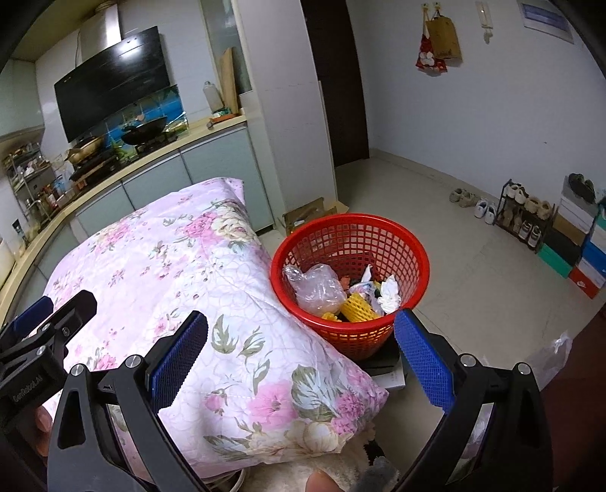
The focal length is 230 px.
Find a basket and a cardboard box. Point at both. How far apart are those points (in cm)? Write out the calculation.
Basket: at (345, 241), depth ≈ 38.8 cm
Cardboard box: at (314, 210), depth ≈ 125.3 cm
Offset across the image ≈ 19.3 cm
Depth offset = 125.3 - 38.8 = 86.5 cm
Straight-line distance = √(offset across the image² + depth offset²) = √(19.3² + 86.5²) = 88.6 cm
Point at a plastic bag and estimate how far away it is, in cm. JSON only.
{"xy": [318, 289], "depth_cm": 29.2}
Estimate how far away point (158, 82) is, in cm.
101.9
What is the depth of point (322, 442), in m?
0.131
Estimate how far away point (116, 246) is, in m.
0.421
